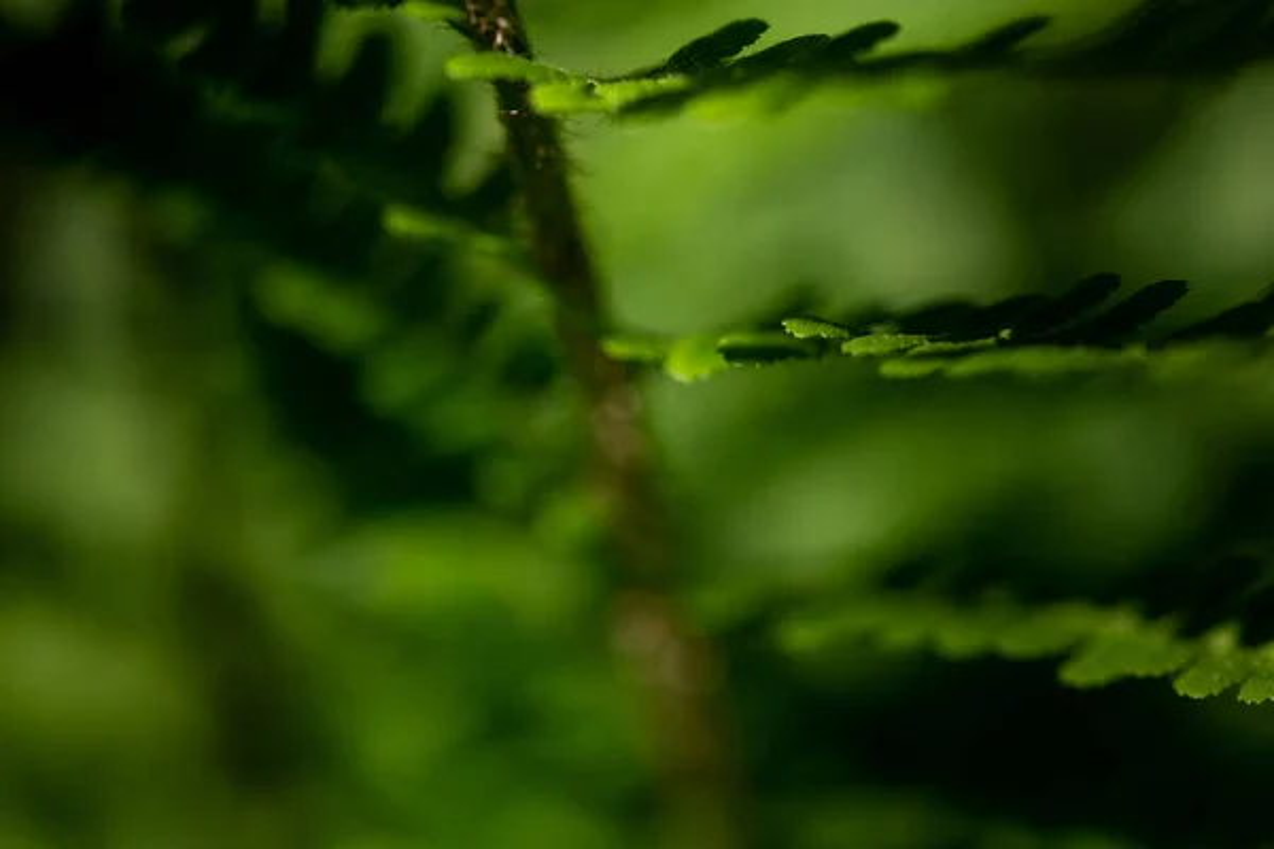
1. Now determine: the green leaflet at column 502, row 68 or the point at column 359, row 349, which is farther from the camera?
the point at column 359, row 349
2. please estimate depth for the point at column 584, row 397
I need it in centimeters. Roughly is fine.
26 cm
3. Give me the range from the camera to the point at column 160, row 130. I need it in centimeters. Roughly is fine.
25 cm
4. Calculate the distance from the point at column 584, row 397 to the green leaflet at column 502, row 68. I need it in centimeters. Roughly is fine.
7 cm
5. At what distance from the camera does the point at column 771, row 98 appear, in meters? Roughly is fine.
0.20 m
